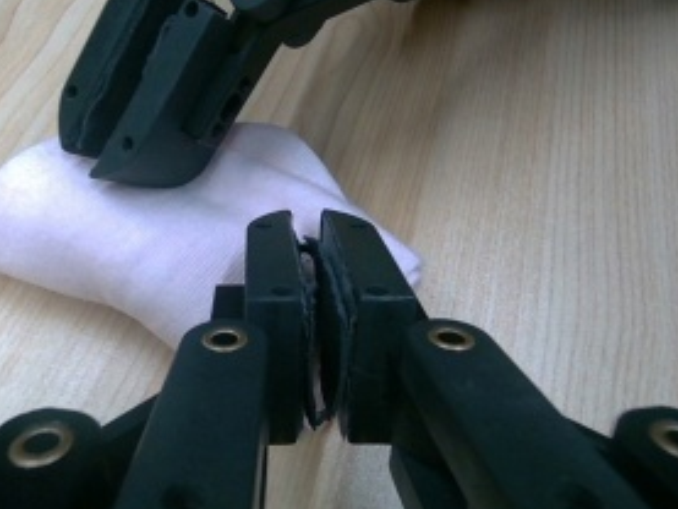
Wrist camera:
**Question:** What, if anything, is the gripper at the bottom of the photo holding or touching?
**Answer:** Its jaws are nearly closed over part of the pale fabric, but it isn't clear whether they are gripping it.

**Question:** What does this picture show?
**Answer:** Two black robot grippers are over a pale pink piece of fabric lying on a light wood-grain surface.

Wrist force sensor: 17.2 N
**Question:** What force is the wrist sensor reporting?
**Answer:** The wrist sensor is reporting 17.2 N.

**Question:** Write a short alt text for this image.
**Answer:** Black robot grippers and pale pink fabric

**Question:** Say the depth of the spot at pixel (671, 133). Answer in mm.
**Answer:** Around 164 millimetres

